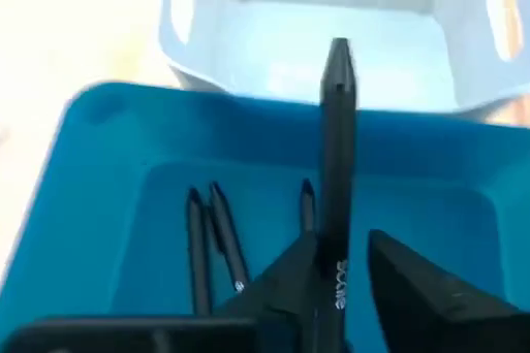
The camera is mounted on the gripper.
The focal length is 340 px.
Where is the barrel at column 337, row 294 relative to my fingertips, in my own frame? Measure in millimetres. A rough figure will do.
4 mm to the left / 5 mm down / 18 mm back
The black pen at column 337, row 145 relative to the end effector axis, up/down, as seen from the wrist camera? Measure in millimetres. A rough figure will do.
37 mm up
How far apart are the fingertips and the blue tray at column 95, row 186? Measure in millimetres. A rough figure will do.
135 mm
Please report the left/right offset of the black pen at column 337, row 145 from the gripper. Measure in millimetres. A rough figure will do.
4 mm to the left
